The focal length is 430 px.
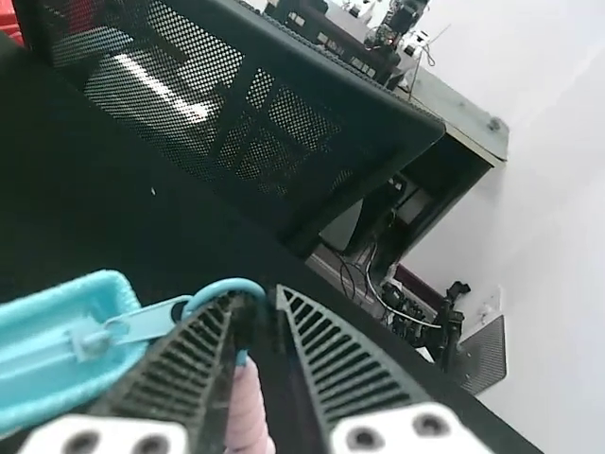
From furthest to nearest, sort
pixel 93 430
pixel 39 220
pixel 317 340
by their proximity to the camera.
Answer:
pixel 39 220, pixel 317 340, pixel 93 430

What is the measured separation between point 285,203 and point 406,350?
199mm

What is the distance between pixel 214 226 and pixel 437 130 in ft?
0.747

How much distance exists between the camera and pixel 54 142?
1.278 feet

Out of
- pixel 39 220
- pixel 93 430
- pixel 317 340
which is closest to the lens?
pixel 93 430

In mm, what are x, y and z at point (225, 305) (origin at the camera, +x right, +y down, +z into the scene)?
(-23, 22, 119)

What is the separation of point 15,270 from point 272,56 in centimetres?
25.6

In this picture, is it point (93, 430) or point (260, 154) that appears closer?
point (93, 430)

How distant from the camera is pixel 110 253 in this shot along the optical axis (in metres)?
0.339

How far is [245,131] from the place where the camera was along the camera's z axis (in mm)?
428

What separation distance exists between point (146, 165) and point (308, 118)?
169 millimetres

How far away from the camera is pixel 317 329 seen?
10.9 centimetres

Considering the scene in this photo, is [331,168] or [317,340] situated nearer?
[317,340]

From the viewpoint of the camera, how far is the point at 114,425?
0.254ft

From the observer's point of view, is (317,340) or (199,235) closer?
(317,340)

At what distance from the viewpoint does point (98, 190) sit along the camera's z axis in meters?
0.376

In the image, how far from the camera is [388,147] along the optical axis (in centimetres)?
40.1

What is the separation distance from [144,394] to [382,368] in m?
0.050

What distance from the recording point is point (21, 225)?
1.048 ft

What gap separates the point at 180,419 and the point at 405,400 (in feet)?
0.147

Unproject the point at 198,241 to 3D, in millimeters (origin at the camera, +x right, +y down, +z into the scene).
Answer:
(-102, 13, 391)

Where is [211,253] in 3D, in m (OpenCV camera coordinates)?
(-0.090, 0.023, 0.388)

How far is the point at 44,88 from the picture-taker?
0.433 m
